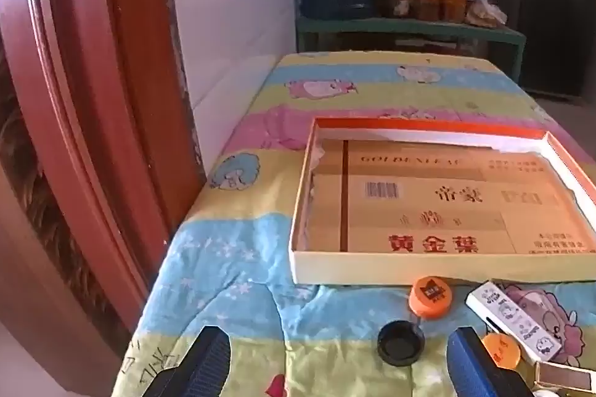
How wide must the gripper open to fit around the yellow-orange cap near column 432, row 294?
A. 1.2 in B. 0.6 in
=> A. 1.2 in
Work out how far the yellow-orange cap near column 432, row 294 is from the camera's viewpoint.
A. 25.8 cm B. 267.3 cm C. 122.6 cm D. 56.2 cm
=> A. 25.8 cm
